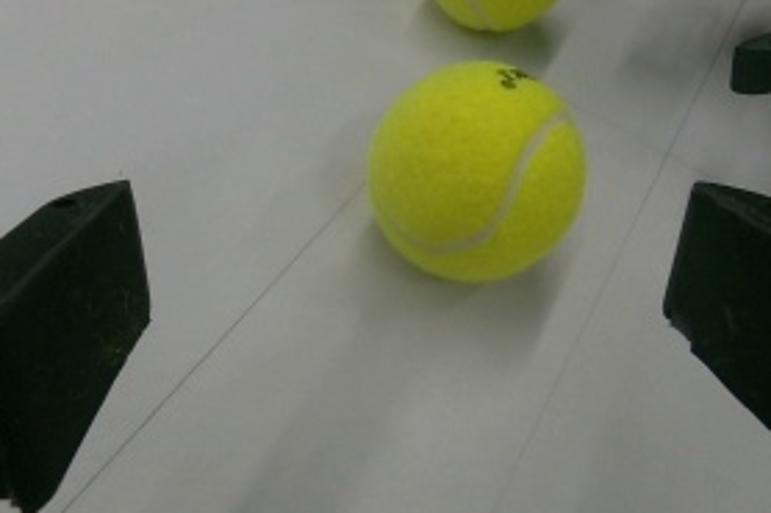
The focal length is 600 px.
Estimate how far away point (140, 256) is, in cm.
9.5
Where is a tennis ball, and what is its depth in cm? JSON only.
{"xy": [478, 148], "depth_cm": 15.6}
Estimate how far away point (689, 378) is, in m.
0.196
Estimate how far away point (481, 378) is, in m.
0.184
